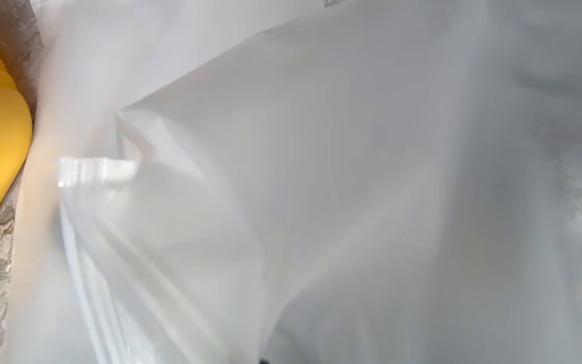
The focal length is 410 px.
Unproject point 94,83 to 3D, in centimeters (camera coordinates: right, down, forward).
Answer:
(-14.5, -6.8, 28.6)

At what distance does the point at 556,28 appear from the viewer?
0.612ft

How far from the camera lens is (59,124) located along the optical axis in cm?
29.8

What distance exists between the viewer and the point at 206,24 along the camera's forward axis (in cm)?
25.0

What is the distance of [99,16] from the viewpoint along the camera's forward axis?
28.5 centimetres

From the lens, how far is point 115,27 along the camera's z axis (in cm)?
27.9

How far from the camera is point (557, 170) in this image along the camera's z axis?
7.22 inches

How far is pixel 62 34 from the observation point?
0.988 ft

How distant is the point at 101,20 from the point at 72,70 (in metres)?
0.043

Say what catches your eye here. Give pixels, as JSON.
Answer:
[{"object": "frosted see-through bag", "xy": [381, 237]}]

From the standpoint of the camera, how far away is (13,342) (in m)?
0.273

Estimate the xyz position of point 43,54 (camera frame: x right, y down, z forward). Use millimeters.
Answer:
(-203, -97, 311)
